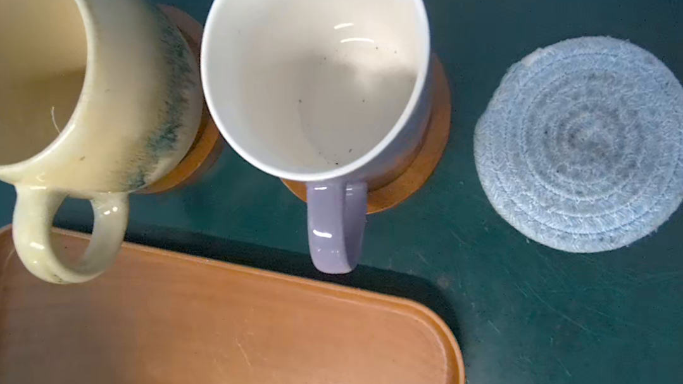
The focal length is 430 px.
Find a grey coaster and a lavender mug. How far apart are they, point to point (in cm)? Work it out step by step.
Grey coaster: pixel (587, 129), depth ≈ 22.6 cm
Lavender mug: pixel (317, 23), depth ≈ 20.5 cm
Offset in the image plane ≈ 14.7 cm
Depth offset = 22.6 - 20.5 = 2.1 cm
Total distance = √(offset in the image plane² + depth offset²) = √(14.7² + 2.1²) = 14.8 cm
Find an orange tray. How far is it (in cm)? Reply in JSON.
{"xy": [118, 376], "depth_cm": 25.9}
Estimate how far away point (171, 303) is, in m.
0.257
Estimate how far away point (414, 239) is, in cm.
24.1
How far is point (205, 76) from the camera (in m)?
0.161
